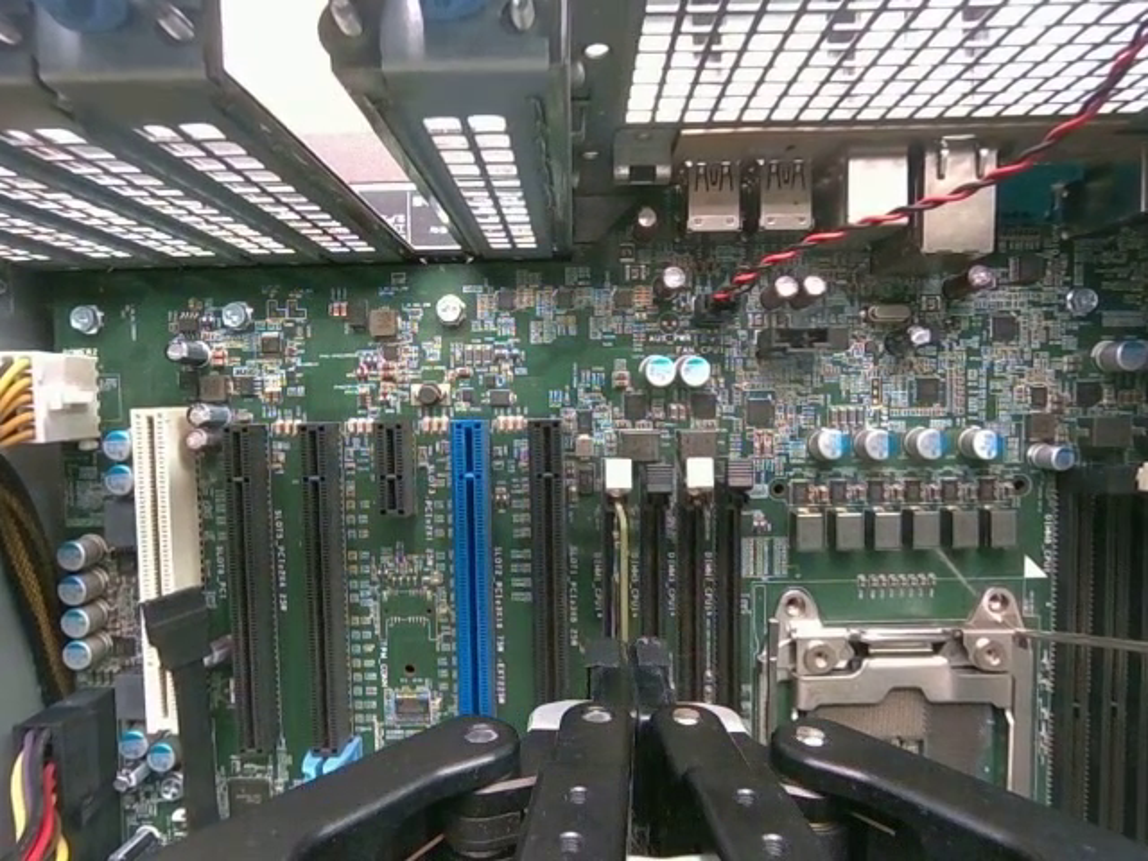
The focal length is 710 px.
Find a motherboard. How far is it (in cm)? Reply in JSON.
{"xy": [427, 479], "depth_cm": 19.5}
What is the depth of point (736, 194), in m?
0.174
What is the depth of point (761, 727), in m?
0.195
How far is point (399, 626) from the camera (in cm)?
19.7
